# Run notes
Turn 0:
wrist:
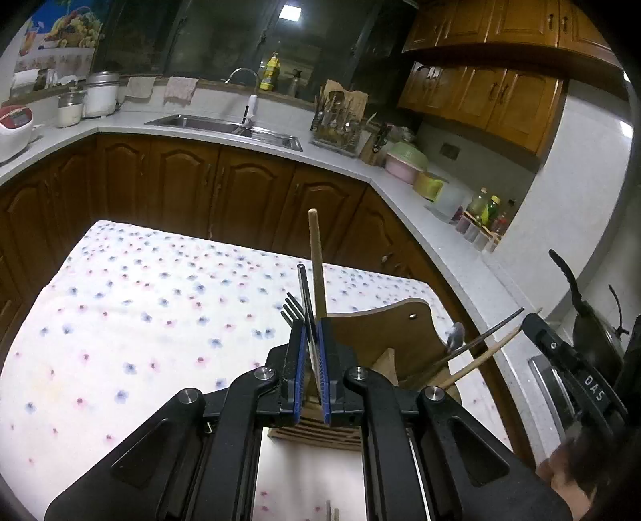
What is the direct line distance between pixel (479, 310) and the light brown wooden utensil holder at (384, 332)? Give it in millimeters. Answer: 440 mm.
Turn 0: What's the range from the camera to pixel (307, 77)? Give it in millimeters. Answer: 1326 mm.
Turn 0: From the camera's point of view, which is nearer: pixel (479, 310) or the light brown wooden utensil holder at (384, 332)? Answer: The light brown wooden utensil holder at (384, 332).
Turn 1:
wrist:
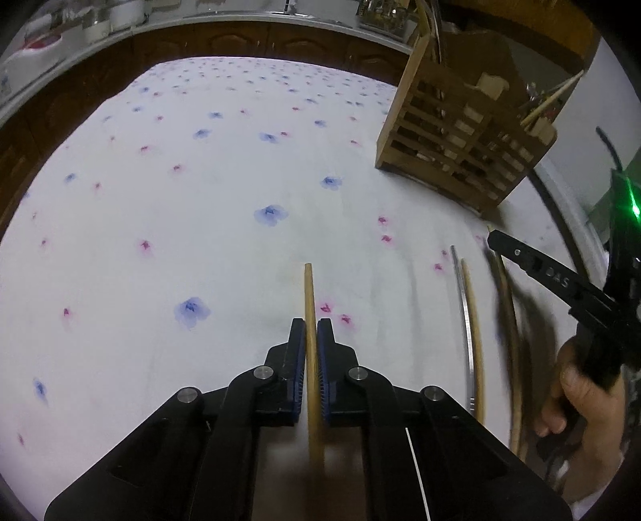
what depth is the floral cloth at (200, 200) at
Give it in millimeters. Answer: 155 mm.
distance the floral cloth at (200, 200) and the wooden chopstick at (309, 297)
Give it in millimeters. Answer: 99 mm.
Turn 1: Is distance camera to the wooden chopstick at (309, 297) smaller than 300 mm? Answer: Yes.
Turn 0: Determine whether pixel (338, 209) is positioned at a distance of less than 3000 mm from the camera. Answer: Yes.
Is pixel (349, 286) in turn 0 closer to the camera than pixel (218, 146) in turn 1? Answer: No.
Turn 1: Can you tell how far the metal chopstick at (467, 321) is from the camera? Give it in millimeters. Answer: 151 mm.
